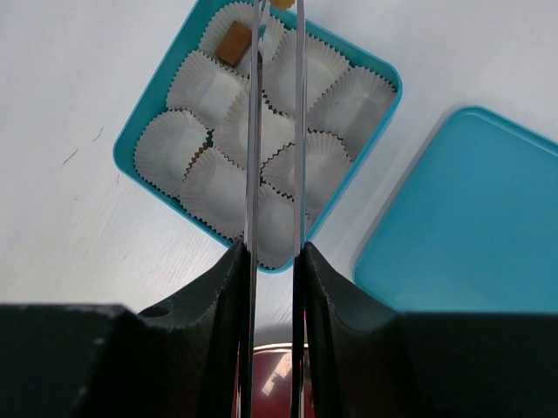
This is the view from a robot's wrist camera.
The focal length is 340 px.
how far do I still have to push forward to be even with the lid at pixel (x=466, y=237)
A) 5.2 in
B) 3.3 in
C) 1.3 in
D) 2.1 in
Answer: B)
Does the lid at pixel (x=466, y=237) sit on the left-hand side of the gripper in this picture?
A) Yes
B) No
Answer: B)
